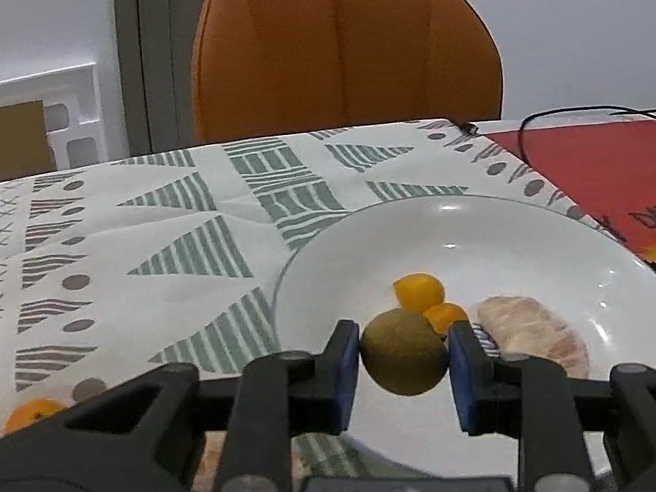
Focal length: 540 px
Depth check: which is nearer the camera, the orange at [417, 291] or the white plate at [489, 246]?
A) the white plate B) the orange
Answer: B
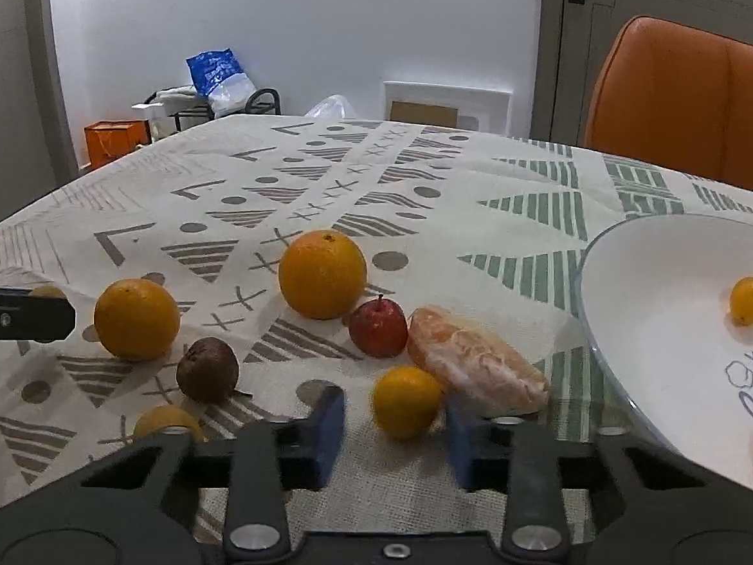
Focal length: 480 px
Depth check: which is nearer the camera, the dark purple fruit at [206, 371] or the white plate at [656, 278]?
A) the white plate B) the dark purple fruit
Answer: B
